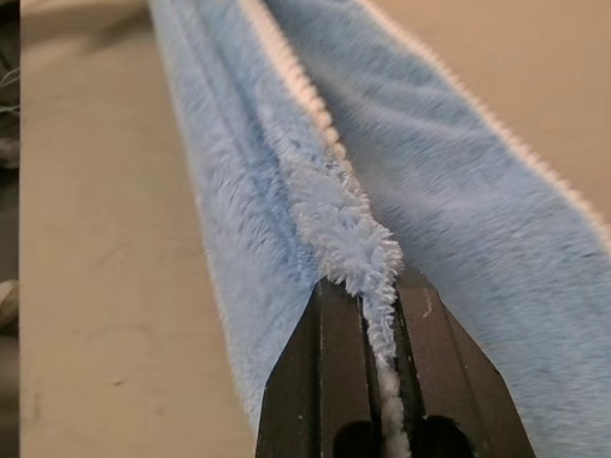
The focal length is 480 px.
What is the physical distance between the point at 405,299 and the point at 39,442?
0.15 m

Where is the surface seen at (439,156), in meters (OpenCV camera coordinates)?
(0.047, -0.026, 0.167)

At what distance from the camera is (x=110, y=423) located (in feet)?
0.54

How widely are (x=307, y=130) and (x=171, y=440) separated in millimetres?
113

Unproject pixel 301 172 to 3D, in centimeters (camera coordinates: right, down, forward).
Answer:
(-0.1, -1.1, 9.9)

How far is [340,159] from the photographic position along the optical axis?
100 mm

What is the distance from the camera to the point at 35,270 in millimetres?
220

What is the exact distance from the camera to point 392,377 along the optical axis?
66 mm

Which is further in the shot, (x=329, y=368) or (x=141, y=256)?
(x=141, y=256)

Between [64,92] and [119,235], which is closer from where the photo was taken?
[119,235]

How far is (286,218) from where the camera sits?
10.1 centimetres

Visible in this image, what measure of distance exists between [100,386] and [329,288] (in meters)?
0.14

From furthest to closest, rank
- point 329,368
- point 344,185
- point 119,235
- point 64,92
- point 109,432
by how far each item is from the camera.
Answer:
point 64,92
point 119,235
point 109,432
point 344,185
point 329,368

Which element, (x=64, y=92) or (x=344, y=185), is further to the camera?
(x=64, y=92)

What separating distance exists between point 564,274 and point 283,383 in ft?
0.31

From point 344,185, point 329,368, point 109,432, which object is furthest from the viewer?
point 109,432

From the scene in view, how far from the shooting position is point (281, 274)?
100mm

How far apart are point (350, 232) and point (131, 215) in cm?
17.3

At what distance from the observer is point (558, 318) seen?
11.6 cm

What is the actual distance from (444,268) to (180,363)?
102 mm

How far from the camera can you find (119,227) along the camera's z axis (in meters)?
0.23

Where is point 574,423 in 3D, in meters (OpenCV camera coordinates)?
(0.060, 0.043, 0.101)

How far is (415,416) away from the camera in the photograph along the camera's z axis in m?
0.06
